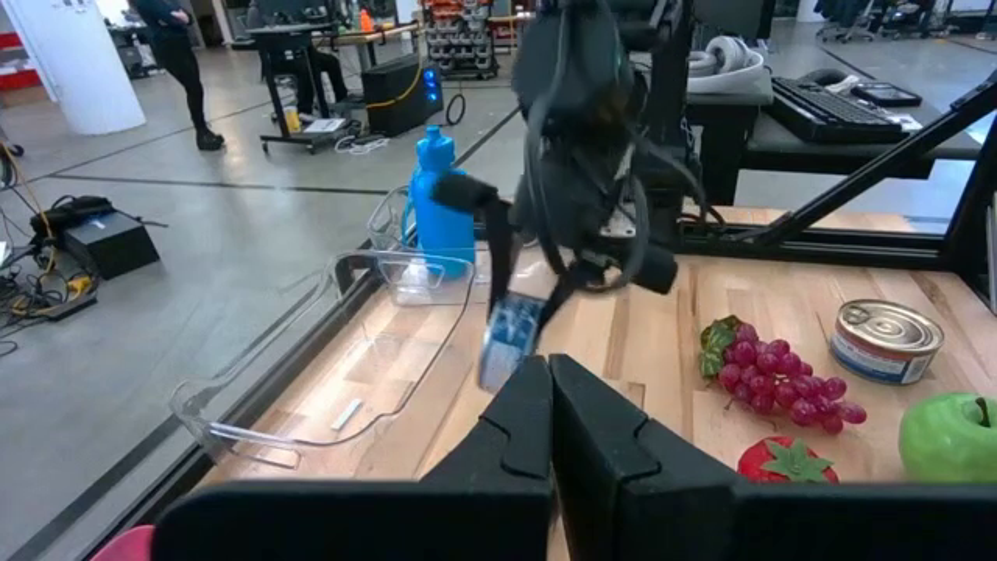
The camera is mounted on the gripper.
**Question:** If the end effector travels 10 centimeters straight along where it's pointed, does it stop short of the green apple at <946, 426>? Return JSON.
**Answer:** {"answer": true}

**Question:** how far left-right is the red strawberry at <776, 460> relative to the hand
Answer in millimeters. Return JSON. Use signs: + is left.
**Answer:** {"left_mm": -175}

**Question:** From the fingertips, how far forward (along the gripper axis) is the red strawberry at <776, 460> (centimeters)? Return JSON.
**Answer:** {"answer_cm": 18.3}

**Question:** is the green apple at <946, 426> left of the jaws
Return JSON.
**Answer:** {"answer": false}

